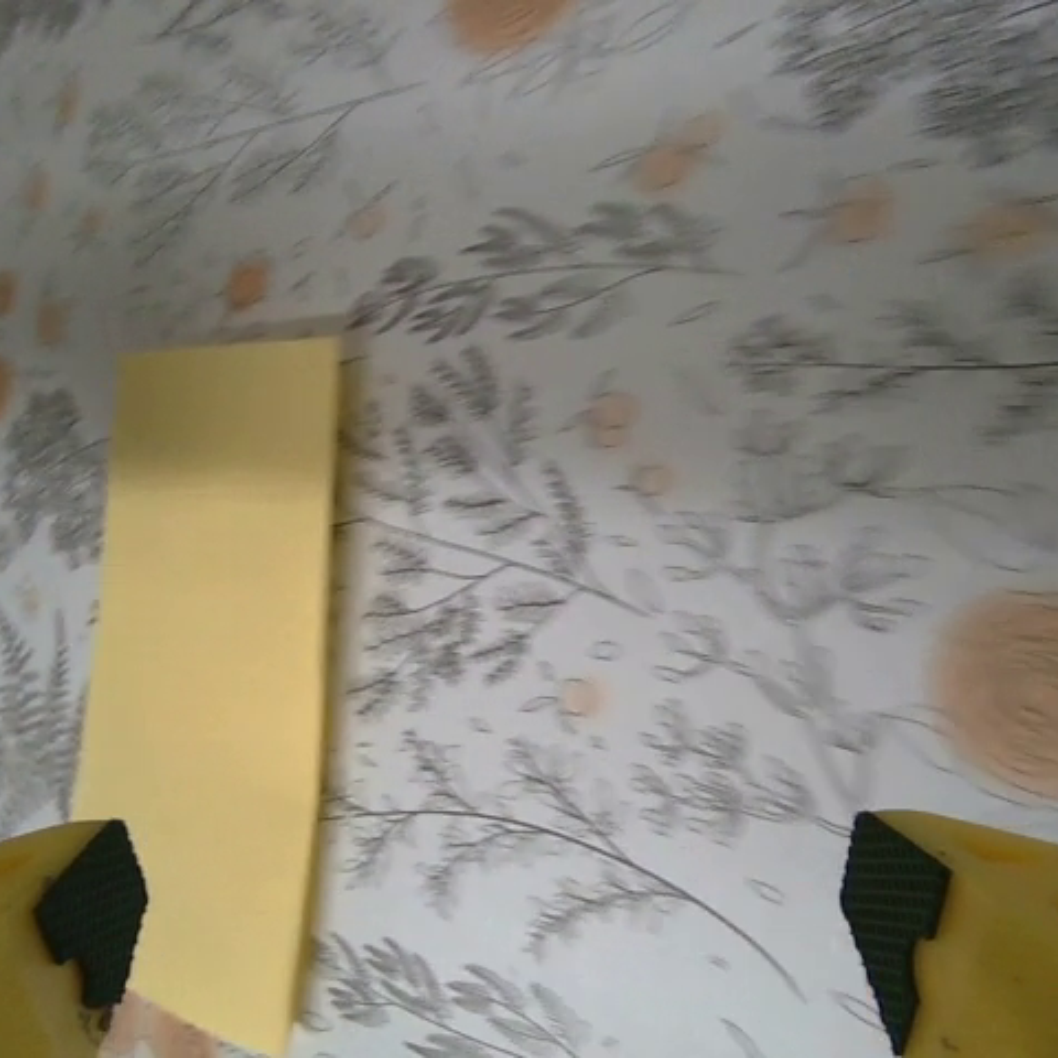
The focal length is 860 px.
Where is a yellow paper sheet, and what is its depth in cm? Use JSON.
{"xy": [206, 710], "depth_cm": 26.7}
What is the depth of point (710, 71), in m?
0.203
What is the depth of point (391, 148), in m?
0.250
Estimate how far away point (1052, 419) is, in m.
0.163
